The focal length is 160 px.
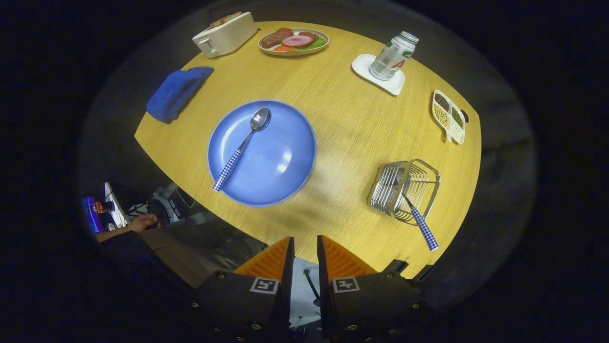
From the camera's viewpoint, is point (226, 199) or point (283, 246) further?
point (226, 199)

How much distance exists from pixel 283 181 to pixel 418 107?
38.7 cm

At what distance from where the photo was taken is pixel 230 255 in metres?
0.33

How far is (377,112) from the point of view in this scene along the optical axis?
11.14 inches

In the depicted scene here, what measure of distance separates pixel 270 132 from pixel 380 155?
220 mm

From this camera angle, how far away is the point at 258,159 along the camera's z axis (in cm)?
27.4

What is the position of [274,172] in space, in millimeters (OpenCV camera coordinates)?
(-62, -11, 273)

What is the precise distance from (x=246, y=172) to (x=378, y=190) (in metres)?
0.24

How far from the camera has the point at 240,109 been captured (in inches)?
9.83

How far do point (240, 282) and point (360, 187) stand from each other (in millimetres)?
266

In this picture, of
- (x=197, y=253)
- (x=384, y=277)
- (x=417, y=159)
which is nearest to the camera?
(x=384, y=277)

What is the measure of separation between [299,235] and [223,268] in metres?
0.22

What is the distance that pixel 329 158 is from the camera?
28.2 centimetres

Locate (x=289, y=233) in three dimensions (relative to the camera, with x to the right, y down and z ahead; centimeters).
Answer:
(-3.6, 12.1, 27.8)

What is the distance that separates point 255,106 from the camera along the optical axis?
257 millimetres

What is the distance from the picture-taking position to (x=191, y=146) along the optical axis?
0.908ft

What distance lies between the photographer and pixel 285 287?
0.224 feet

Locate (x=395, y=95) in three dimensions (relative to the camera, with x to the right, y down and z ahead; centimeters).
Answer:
(20.9, -22.8, 28.3)

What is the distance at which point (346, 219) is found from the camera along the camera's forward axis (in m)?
0.28

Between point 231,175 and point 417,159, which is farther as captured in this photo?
point 231,175

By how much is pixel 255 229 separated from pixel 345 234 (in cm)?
17.5

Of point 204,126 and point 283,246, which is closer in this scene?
point 283,246

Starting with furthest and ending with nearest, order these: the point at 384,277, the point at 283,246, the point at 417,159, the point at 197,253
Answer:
the point at 197,253 → the point at 417,159 → the point at 283,246 → the point at 384,277
